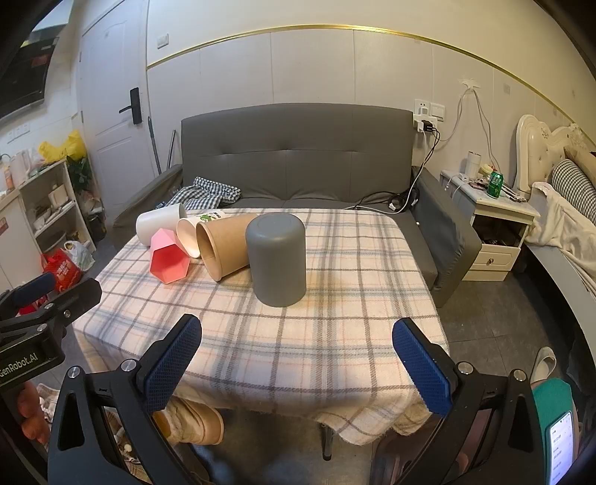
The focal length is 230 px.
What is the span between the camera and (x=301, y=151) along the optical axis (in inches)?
37.84

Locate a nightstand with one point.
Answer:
(499,231)

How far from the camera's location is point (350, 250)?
0.38 m

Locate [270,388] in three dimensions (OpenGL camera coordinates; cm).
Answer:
(-2.7, -13.6, -19.7)

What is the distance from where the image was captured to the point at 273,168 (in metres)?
1.01

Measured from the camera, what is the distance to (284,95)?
93.2 centimetres

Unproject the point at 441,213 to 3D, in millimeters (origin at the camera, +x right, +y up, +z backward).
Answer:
(492, 126, -670)

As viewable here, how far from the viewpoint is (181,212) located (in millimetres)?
410

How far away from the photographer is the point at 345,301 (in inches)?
11.44

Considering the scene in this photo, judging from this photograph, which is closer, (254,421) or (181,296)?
(181,296)

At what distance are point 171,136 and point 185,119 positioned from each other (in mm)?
203

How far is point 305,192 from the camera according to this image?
1.04 meters

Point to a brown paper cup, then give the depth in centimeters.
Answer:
(225, 246), 27.9 centimeters

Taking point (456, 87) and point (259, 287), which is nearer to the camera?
point (259, 287)

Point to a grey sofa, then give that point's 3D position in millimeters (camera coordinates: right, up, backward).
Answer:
[298,156], at (3, 419, -975)

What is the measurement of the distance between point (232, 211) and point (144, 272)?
0.821 feet

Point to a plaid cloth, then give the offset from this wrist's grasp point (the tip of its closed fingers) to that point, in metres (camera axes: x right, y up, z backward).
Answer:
(335, 328), offset (0.042, -0.055, -0.126)

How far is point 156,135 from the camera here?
1.11m

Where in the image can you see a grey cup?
(277,257)

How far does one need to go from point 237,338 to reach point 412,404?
0.22m

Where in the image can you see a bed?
(570, 209)

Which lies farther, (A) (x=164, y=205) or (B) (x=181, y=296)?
(A) (x=164, y=205)

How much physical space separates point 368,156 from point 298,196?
0.37 m
